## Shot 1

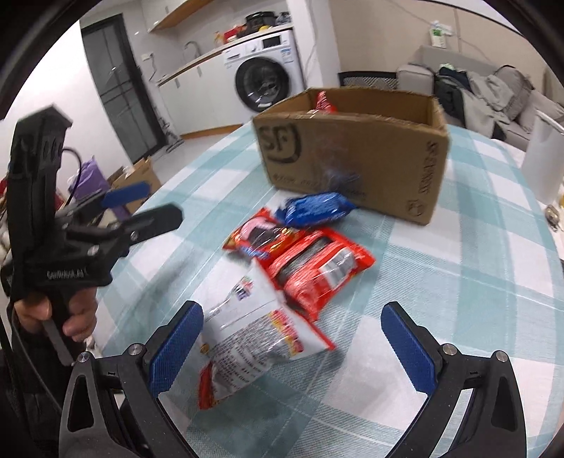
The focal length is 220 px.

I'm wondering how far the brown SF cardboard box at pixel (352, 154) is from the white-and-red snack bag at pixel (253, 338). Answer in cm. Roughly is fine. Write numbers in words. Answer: Seventeen centimetres
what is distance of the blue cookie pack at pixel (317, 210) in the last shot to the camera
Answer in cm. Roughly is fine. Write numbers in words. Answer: Nineteen centimetres
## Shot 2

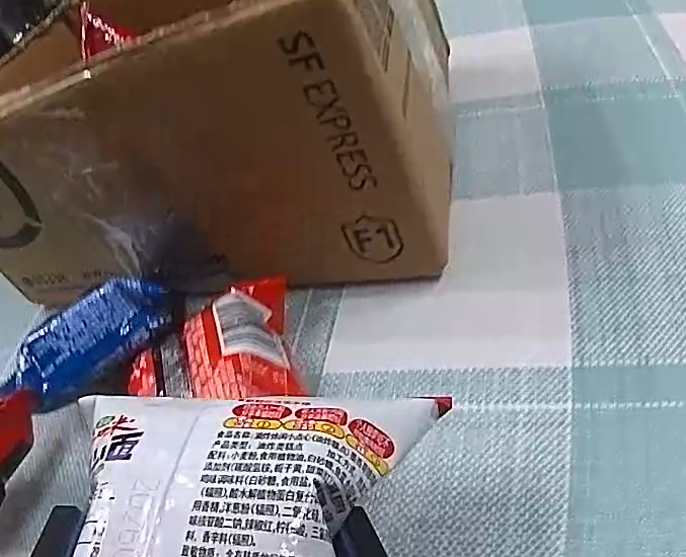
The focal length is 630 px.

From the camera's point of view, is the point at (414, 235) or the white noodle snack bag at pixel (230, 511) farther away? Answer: The point at (414, 235)
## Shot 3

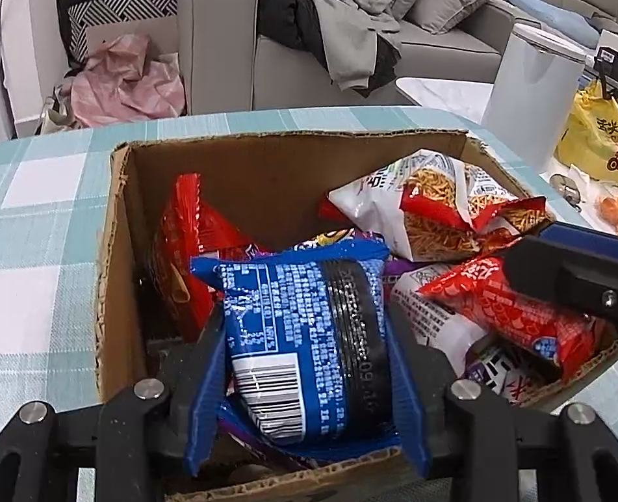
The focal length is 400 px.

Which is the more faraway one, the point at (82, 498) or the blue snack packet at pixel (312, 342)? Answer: The point at (82, 498)
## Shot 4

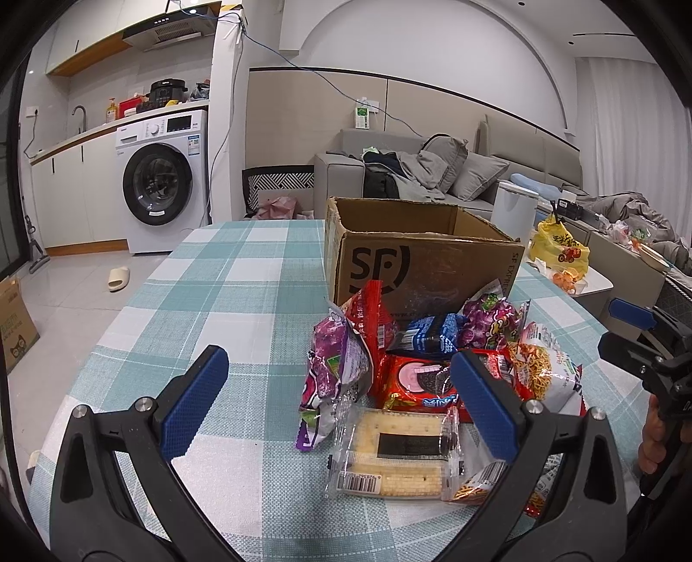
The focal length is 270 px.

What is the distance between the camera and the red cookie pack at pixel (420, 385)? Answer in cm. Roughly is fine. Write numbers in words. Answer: Eighteen centimetres
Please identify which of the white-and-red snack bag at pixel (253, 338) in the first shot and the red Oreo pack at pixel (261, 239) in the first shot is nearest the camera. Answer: The white-and-red snack bag
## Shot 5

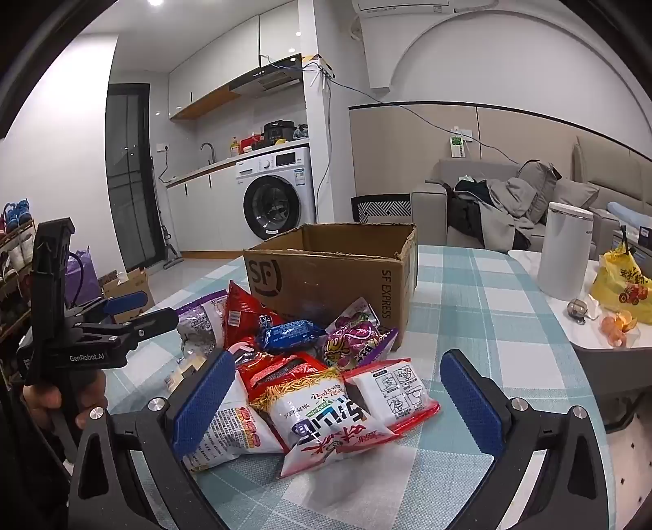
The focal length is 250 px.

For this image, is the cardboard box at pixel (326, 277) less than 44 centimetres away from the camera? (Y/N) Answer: Y
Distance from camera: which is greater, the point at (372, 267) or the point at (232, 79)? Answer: The point at (232, 79)
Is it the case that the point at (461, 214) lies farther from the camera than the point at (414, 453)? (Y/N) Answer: Y
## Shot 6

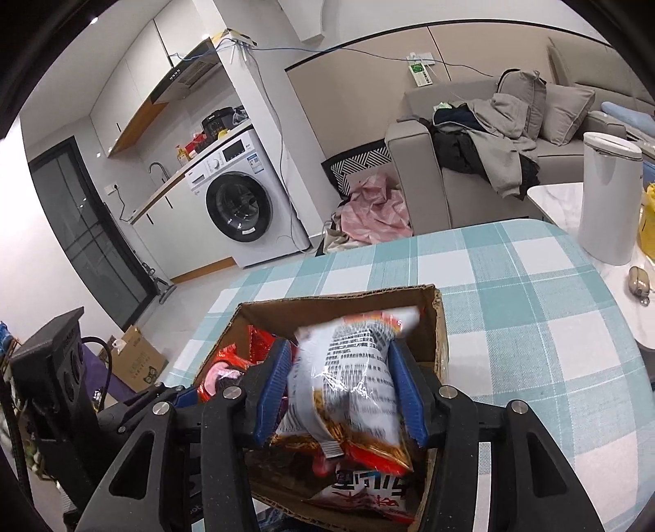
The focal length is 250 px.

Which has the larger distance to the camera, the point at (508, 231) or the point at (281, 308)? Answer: The point at (508, 231)
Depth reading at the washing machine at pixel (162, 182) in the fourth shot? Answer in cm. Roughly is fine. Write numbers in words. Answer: One hundred twenty-six centimetres
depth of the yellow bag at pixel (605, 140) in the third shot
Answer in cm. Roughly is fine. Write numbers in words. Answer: Sixty centimetres
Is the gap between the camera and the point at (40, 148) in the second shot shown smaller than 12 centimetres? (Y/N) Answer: N
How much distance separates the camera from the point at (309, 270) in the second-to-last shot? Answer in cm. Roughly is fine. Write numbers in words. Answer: Twenty-five centimetres
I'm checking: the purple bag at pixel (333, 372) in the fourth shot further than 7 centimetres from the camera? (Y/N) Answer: Y
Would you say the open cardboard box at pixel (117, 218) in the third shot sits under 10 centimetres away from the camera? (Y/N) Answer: N
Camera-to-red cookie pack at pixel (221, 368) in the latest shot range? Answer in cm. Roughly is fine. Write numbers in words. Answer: Sixteen centimetres
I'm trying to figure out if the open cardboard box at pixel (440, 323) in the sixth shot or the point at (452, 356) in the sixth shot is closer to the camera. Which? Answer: The open cardboard box at pixel (440, 323) in the sixth shot
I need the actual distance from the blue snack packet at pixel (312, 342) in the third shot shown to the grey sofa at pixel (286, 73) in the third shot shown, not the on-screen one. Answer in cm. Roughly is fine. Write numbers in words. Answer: One hundred fourteen centimetres
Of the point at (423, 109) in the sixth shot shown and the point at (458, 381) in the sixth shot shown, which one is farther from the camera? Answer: The point at (423, 109) in the sixth shot shown
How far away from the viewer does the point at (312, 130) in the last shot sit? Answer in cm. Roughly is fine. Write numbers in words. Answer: One hundred fifty-four centimetres
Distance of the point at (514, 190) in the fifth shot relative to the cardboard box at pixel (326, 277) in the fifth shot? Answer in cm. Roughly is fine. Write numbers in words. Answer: One hundred forty-four centimetres
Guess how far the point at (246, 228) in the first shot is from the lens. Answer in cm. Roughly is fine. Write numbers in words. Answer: Twenty centimetres
